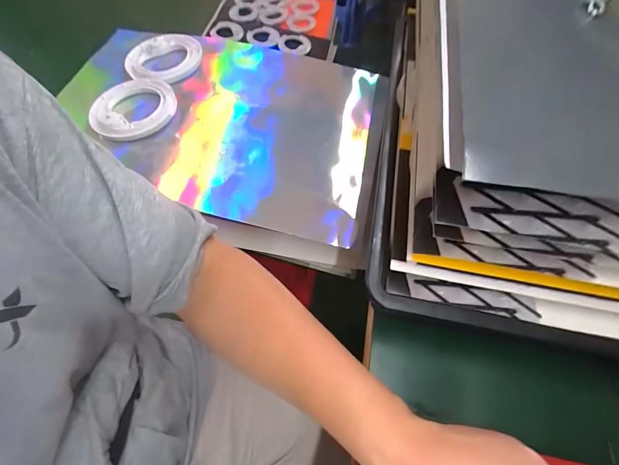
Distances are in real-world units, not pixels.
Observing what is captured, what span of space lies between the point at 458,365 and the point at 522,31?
0.387 meters

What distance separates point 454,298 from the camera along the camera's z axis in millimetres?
332

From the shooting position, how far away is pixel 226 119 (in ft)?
1.745

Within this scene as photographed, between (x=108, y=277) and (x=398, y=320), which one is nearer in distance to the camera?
(x=108, y=277)

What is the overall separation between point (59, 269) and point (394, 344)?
0.344 m

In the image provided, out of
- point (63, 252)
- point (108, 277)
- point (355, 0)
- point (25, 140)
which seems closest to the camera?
point (25, 140)

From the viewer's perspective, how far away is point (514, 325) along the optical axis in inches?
12.33

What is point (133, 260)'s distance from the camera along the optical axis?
241 mm

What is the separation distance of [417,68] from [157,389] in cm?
51.3

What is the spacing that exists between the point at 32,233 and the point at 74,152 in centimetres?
5.7

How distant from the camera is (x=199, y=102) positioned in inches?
21.65

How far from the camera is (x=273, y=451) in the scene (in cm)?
47.6

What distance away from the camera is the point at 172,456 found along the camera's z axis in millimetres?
357

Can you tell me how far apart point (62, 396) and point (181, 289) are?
0.113 metres

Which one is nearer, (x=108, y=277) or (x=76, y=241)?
(x=76, y=241)

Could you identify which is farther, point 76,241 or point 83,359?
point 83,359

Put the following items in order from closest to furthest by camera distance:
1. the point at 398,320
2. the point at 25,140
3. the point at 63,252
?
the point at 25,140 < the point at 63,252 < the point at 398,320

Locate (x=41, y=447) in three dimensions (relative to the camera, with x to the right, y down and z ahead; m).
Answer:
(-0.193, 0.154, 0.235)

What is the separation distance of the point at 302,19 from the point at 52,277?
5.040ft

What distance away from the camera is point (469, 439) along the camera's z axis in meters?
0.224

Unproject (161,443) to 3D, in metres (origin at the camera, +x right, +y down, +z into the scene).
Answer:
(-0.158, 0.225, 0.349)

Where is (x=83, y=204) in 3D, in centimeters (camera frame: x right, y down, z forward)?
(-14.7, -1.8, 21.1)

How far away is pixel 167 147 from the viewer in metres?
0.496
